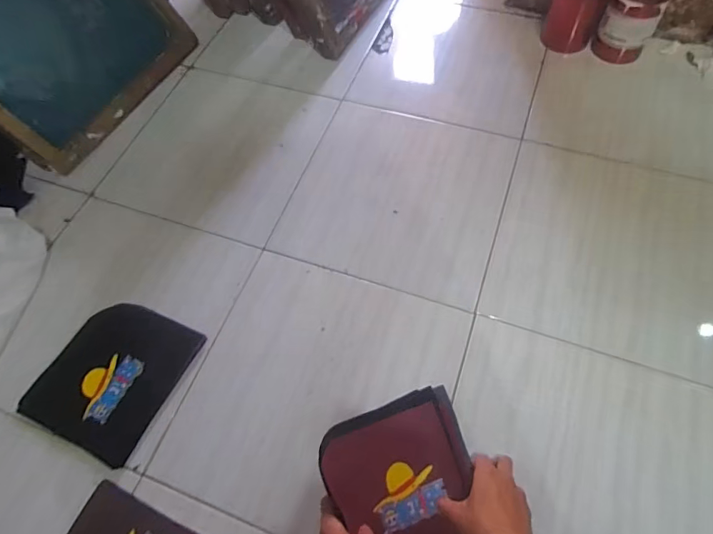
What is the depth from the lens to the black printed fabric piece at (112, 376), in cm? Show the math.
Edges: (153, 310), (67, 442)
Real size across the line of sight ≈ 25.1 cm
Size in pixels = √((153 − 67)² + (442 − 310)²) = 158 px
Focal length ≈ 440 px
Distance = focal length × real size / size in pixels = 440 × 25.1 / 158 = 69.9 cm
